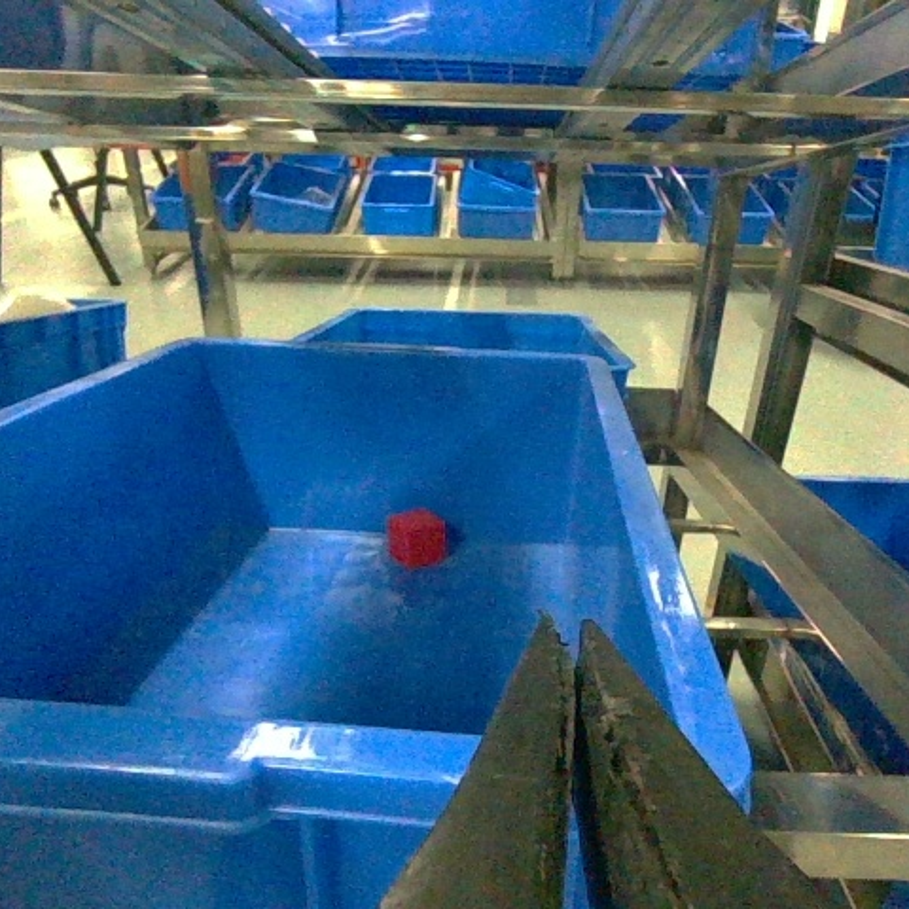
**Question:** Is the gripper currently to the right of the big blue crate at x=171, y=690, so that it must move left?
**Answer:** yes

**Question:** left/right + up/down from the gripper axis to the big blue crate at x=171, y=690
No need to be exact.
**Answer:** It's 218 mm left and 284 mm down.

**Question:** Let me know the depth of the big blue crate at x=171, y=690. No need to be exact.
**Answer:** Its depth is about 467 mm.

